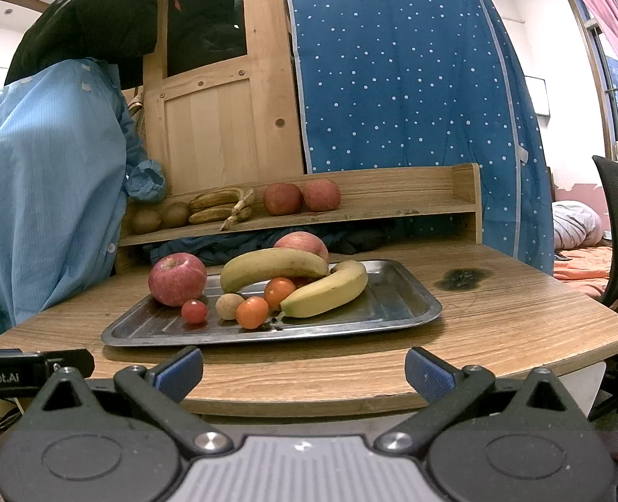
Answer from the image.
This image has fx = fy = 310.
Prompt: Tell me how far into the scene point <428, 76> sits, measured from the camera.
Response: about 514 millimeters

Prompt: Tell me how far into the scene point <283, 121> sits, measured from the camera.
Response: about 578 millimeters

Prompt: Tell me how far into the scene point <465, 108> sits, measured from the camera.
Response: about 512 millimeters

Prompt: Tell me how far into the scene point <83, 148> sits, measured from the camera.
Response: about 440 millimeters

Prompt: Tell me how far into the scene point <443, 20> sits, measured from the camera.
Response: about 462 millimeters

